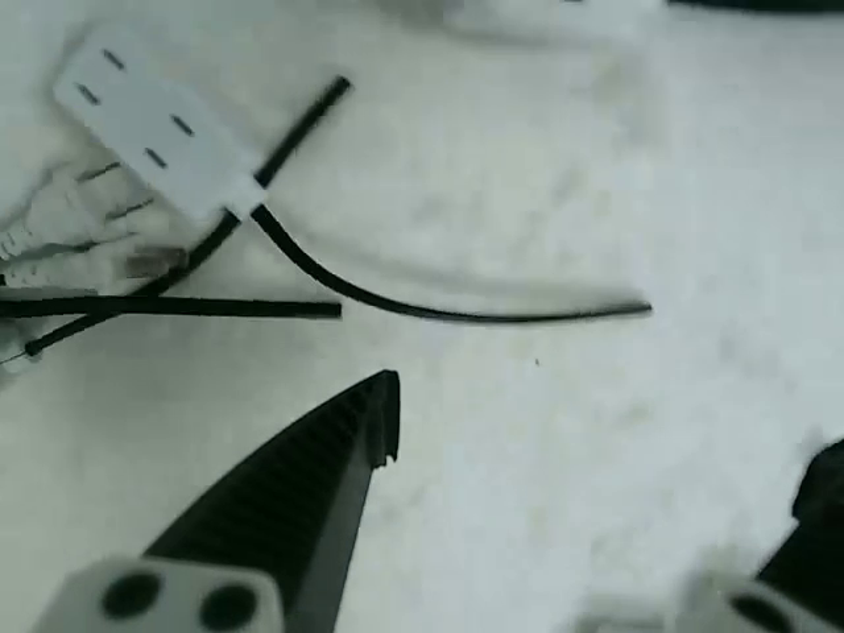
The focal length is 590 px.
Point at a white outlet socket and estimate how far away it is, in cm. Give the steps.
Pixel: (160, 128)
Endpoints: (129, 167), (197, 95)
Size in pixels = √((197 - 129)² + (167 - 95)²) = 99 px
Real size ≈ 3.1 cm
Depth = focal length · real size / size in pixels = 590 · 3.1 / 99 = 18.5 cm
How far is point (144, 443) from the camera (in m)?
0.207
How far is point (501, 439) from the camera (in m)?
0.206
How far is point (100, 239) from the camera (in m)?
0.188
